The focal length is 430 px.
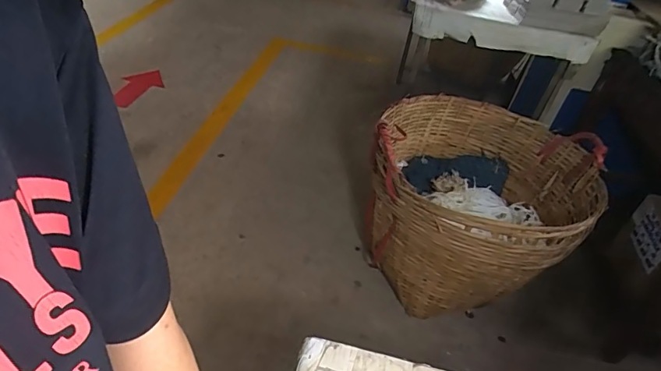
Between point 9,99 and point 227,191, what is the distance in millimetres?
1959

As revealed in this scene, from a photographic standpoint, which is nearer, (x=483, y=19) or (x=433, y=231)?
(x=433, y=231)

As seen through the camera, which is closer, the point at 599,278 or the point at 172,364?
the point at 172,364

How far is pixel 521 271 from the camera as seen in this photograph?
1.28m

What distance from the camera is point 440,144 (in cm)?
185.6

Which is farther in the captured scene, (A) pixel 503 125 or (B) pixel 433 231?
(A) pixel 503 125

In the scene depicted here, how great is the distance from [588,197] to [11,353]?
160.0cm

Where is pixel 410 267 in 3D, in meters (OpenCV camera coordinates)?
(0.267, 0.275, 1.451)

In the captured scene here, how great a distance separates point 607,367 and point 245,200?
1578 millimetres

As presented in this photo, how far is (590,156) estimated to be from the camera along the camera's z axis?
1.47 metres

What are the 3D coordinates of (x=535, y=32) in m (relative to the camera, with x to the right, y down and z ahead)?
(0.845, -0.632, 1.793)

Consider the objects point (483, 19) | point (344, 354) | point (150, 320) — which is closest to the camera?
point (150, 320)

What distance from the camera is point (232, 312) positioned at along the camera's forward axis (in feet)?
4.96

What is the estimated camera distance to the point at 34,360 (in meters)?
0.22

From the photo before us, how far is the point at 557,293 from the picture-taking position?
168.1 centimetres

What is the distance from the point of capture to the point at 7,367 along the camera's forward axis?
0.21 m

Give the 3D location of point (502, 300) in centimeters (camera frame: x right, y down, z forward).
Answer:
(67.5, 45.2, 170.5)

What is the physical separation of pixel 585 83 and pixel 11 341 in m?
2.06

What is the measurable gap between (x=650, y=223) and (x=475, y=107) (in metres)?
0.75

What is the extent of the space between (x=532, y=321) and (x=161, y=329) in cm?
163.6

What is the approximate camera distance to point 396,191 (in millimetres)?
1276

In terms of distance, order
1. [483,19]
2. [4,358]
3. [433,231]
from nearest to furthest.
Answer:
1. [4,358]
2. [433,231]
3. [483,19]

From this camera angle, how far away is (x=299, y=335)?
145.0 cm
